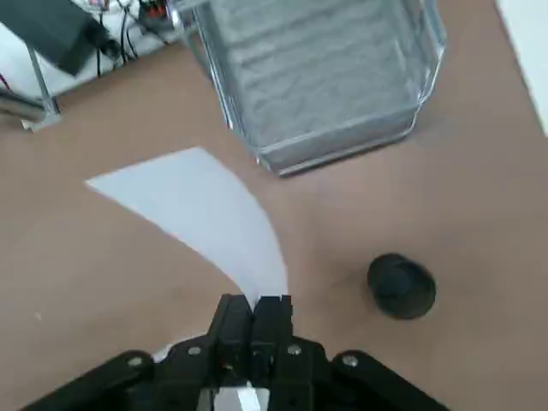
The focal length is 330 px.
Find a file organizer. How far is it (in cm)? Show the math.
Position in the image: (317, 77)
Edge pixels: (215, 88), (433, 88)
Size in pixels = 433 - 215 = 218 px
Physical size ≈ 27.4 cm
Depth = focal length * physical size / size in pixels = 330 * 27.4 / 218 = 41.5 cm
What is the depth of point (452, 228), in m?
0.563
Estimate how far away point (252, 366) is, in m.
0.116
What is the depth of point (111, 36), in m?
0.659
